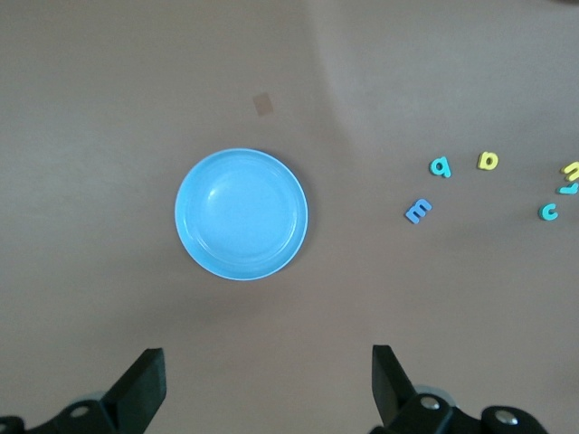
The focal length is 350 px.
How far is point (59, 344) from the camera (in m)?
0.587
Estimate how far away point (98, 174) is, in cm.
53.9
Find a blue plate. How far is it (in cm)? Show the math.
Location: (240, 212)
Endpoints: (175, 214), (308, 214)
Apparent size = 308 - 175 = 133 px
Real size ≈ 19.8 cm
Distance from the camera = focal length × real size / apparent size = 350 × 19.8 / 133 = 52.1 cm
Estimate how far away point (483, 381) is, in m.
0.583
